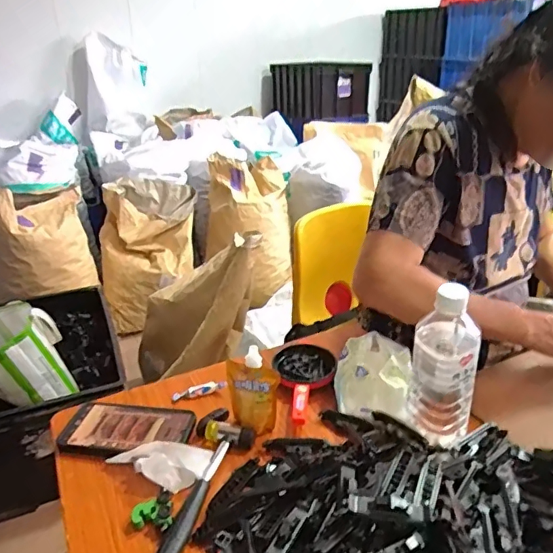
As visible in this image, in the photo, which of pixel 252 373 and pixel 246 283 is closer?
pixel 252 373

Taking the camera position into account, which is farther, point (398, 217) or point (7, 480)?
point (7, 480)

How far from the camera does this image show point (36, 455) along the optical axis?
126.5 centimetres

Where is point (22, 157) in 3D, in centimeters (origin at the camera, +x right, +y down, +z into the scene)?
(-107.9, -50.5, 212.8)

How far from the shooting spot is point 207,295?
157.1 cm

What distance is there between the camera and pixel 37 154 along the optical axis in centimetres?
216.2

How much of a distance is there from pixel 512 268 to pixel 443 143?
0.960 feet

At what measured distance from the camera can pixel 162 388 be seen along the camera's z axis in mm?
761

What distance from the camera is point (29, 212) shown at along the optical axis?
1.86 metres

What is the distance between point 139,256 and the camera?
211.5cm

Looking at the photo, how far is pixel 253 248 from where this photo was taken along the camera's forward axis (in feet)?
4.43

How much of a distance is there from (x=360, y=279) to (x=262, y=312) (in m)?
1.12

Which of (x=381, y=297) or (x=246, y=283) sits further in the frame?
(x=246, y=283)

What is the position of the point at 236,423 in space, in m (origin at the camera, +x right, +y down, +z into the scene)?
(-0.052, 0.194, 0.660)

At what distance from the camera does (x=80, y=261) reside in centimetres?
186.2

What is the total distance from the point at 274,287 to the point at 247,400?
1.53 metres

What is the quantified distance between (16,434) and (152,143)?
5.977ft

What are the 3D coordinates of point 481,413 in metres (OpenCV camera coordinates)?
(0.270, 0.180, 0.659)

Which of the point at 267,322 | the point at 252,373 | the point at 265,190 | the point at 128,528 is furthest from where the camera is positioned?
the point at 265,190

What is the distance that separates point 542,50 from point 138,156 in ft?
6.97

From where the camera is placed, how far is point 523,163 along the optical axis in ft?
2.72

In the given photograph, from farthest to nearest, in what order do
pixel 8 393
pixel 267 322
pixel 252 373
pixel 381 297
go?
pixel 267 322, pixel 8 393, pixel 381 297, pixel 252 373

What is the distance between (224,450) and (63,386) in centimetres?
77.7
